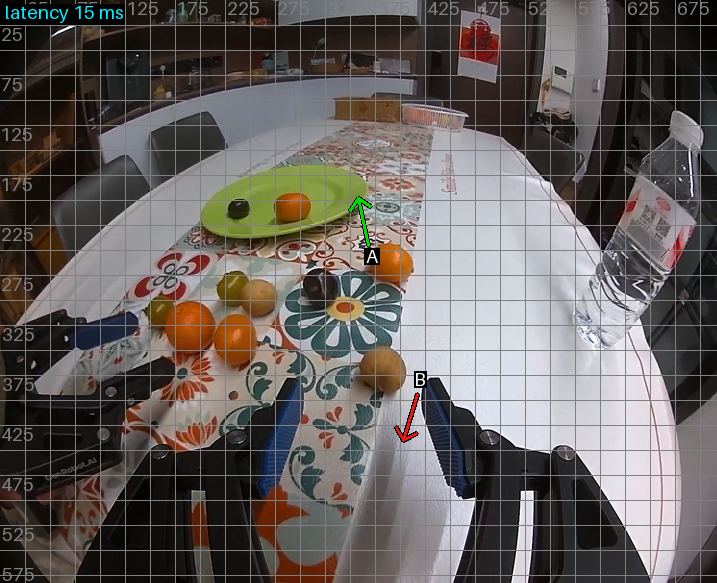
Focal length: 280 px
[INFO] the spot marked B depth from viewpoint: 14.4 cm
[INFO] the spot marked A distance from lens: 30.6 cm
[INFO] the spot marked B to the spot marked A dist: 26.2 cm
